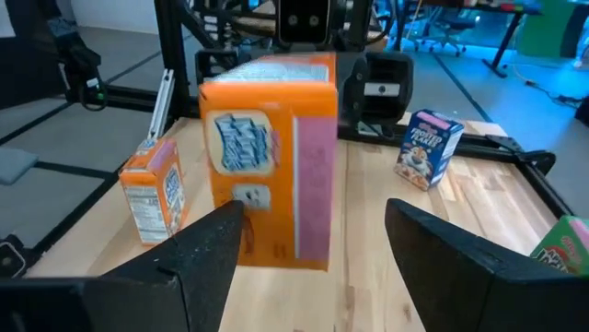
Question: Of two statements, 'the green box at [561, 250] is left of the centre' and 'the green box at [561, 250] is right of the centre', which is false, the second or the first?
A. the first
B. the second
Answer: A

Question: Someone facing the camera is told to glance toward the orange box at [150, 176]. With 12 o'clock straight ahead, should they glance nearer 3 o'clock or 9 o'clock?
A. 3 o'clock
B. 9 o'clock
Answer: A

